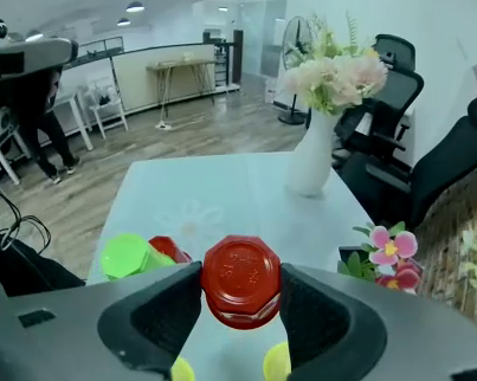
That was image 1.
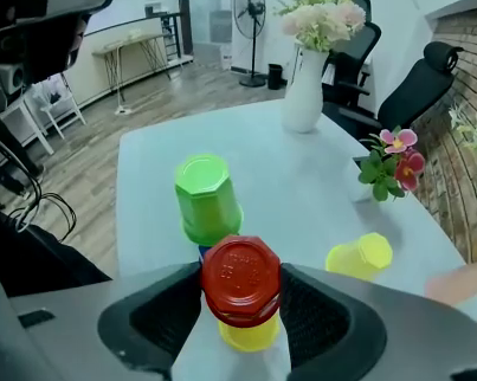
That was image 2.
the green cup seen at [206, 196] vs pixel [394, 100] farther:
pixel [394, 100]
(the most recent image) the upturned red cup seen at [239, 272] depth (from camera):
0.09 metres
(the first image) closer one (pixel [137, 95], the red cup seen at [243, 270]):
the red cup seen at [243, 270]
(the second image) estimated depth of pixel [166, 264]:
0.25 metres
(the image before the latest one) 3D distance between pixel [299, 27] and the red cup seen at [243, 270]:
2.68 metres
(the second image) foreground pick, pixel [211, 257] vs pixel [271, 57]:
pixel [211, 257]
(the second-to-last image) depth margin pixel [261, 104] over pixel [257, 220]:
2.65 metres
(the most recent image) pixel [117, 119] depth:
1.85 metres
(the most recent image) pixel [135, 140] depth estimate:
0.42 metres
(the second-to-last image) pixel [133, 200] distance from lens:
0.39 metres
